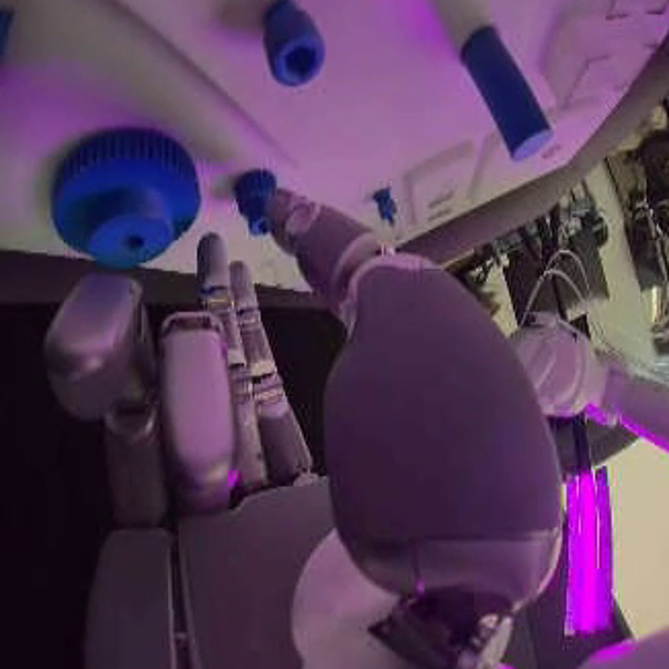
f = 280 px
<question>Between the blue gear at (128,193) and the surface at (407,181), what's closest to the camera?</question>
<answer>the blue gear at (128,193)</answer>
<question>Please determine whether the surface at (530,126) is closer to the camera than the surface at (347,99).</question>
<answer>yep</answer>
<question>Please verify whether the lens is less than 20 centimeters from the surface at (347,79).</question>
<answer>yep</answer>
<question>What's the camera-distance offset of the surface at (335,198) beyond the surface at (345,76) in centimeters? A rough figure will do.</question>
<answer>approximately 10 centimeters</answer>
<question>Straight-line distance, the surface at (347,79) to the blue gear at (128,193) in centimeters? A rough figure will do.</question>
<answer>approximately 9 centimeters</answer>
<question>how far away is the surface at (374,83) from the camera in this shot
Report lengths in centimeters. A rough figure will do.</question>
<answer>approximately 9 centimeters</answer>
